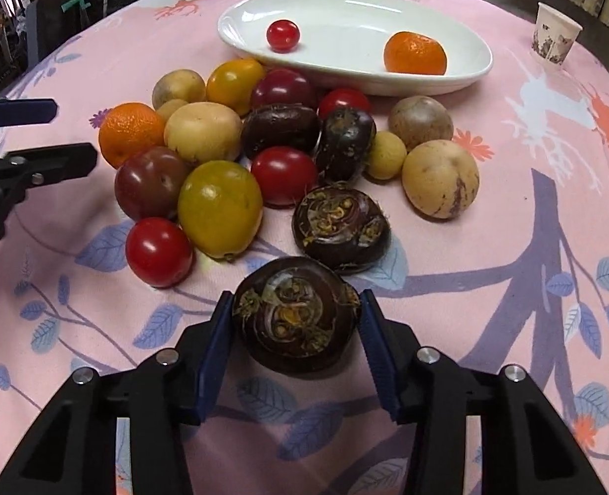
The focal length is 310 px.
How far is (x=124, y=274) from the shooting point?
0.13m

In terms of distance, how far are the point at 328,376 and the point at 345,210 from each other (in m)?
0.07

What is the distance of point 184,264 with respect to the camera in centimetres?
12.4

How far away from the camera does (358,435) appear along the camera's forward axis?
10.2 centimetres

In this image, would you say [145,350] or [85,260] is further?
[85,260]

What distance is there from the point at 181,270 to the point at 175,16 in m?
0.39

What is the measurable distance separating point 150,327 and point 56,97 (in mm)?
302

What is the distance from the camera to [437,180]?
0.426 feet

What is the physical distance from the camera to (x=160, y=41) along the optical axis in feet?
0.85

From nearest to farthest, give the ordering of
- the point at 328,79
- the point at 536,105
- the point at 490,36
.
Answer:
the point at 328,79, the point at 536,105, the point at 490,36

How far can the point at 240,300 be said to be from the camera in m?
0.11

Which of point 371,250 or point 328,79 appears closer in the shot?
point 371,250

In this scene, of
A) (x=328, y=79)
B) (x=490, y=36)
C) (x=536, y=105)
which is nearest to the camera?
(x=328, y=79)

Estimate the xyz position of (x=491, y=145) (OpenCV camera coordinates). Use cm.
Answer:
(13.4, -6.9, 17.8)

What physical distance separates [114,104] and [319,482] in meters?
0.30

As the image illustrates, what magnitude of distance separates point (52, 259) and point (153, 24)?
0.35 meters

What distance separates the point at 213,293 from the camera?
131mm

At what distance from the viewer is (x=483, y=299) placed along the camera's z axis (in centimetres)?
12.8

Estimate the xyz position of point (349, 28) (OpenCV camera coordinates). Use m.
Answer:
(0.048, -0.224, 0.253)

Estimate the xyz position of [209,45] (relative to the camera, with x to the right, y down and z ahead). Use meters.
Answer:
(-0.096, -0.202, 0.247)

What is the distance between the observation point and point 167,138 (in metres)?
0.14

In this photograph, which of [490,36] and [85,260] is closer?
[85,260]
